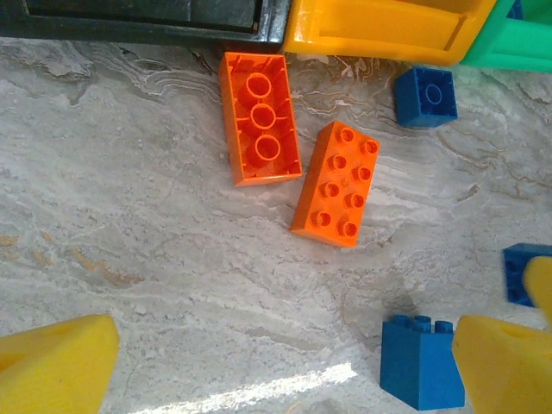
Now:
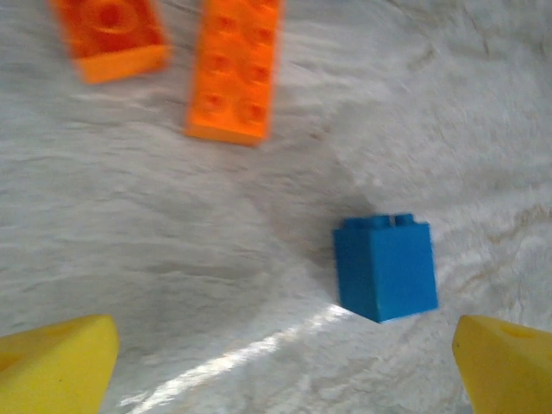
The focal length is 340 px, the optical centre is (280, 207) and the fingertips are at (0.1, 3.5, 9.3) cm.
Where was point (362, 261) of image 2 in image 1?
[409, 355]
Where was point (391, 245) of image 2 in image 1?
[434, 347]
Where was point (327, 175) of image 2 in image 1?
[385, 276]
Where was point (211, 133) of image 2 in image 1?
[312, 235]
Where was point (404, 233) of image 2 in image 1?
[443, 337]
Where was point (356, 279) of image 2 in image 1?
[400, 368]
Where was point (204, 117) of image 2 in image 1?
[314, 227]
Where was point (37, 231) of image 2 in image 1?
[177, 289]
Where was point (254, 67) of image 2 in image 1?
[356, 196]
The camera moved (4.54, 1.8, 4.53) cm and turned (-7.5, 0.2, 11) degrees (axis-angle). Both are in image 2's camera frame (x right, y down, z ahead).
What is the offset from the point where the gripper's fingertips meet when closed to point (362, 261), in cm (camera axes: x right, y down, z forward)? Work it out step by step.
Same point in image 1: (409, 355)
Lens distortion: small
With the camera's turn undone = (409, 355) rotated by (7.5, -0.2, -11) degrees = (423, 279)
Disparity in x = 423 - 362 = 61 px
Pixels from centre = 423 - 280 = 143 px
Depth = (focal length · move right - pixels from centre · move ahead) / disparity = (340 · 4.54 - 143 · 4.53) / 61 = (1543.6 - 647.79) / 61 = 895.81 / 61 = 14.7 cm
Right of the camera = (x - centre x) · depth / focal length = (362 - 280) · 14.7 / 340 = 3.5 cm
Down from the camera = (y - centre y) · depth / focal length = (261 - 207) · 14.7 / 340 = 2.3 cm
From the fingertips = (right, down, depth) - fingertips = (3.5, 2.3, 14.7) - (0.1, 3.5, 9.3) = (3.4, -1.2, 5.4) cm
Would the fingertips close on that exact spot? no
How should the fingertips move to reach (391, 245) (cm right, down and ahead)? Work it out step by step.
Same point in image 1: (434, 347)
Lens distortion: small
With the camera's turn undone = (434, 347) rotated by (7.5, -0.2, -11) degrees = (446, 267)
Disparity in x = 446 - 391 = 55 px
Pixels from centre = 446 - 280 = 166 px
Depth = (focal length · move right - pixels from centre · move ahead) / disparity = (340 · 4.54 - 166 · 4.53) / 55 = (1543.6 - 751.98) / 55 = 791.62 / 55 = 14.4 cm
Right of the camera = (x - centre x) · depth / focal length = (391 - 280) · 14.4 / 340 = 4.7 cm
Down from the camera = (y - centre y) · depth / focal length = (245 - 207) · 14.4 / 340 = 1.6 cm
From the fingertips = (right, down, depth) - fingertips = (4.7, 1.6, 14.4) - (0.1, 3.5, 9.3) = (4.6, -1.9, 5.1) cm
Would the fingertips close on that exact spot? no
